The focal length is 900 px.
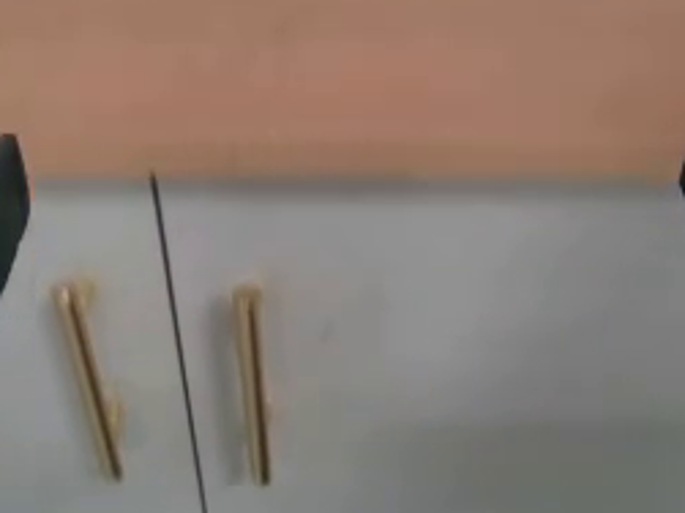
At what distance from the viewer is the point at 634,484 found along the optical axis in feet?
1.782

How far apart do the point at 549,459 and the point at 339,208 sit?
0.239 m

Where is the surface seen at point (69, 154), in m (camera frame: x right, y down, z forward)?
(-0.104, -0.039, 0.329)

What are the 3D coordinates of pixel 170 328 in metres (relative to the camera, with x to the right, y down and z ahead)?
(-0.083, 0.034, 0.423)

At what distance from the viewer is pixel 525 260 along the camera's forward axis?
1.298 feet

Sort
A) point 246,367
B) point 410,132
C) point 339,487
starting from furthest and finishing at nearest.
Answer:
point 339,487, point 246,367, point 410,132

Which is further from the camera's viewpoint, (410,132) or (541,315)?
(541,315)

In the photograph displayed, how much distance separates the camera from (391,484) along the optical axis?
0.536 m

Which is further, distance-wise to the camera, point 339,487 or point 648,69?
point 339,487

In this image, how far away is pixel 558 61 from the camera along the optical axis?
38.2cm

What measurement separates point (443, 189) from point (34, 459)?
0.298 m

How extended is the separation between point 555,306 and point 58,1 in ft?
0.911

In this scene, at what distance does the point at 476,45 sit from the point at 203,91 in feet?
0.405

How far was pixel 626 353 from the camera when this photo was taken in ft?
1.472

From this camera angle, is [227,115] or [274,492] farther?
[274,492]

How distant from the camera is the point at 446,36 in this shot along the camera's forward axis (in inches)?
15.61

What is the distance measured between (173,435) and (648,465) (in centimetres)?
27.3

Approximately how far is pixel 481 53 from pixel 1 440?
1.090 ft

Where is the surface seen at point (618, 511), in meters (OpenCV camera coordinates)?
(0.170, 0.158, 0.568)

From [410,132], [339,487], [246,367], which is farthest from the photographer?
[339,487]

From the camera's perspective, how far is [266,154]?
0.332m

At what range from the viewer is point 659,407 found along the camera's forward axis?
1.586 feet

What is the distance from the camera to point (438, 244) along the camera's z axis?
0.386 m
